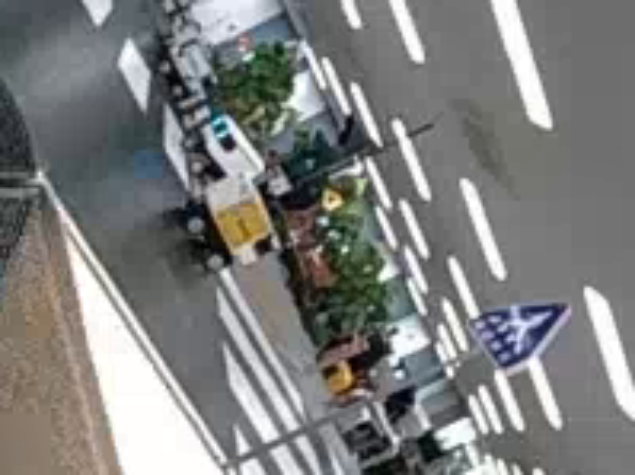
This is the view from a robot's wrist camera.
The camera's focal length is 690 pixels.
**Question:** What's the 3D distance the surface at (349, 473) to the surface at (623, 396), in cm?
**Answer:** My estimate is 394 centimetres.

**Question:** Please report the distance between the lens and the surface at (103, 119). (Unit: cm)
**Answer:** The camera is 487 centimetres from the surface at (103, 119).

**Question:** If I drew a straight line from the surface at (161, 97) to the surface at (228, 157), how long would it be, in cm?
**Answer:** Best guess: 140 centimetres.

